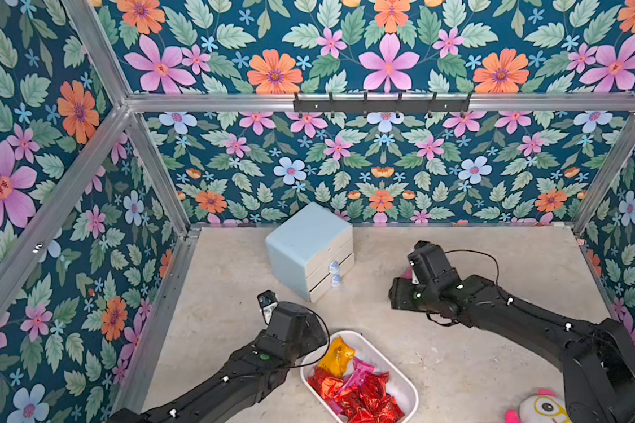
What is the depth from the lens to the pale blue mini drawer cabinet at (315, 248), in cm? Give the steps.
Opposite edges: (286, 277), (344, 219)
Physical size ≈ 20.2 cm
Size in pixels = √((344 - 286)² + (277 - 219)²) = 82 px
Focal length ≈ 410 px
Distance from the camera = focal length · physical size / size in pixels = 410 · 20.2 / 82 = 101.0 cm
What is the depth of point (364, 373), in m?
0.894
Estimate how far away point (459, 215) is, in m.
1.239
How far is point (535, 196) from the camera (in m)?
1.195
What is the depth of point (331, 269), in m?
1.020
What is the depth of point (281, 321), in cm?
68.8
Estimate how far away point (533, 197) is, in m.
1.200
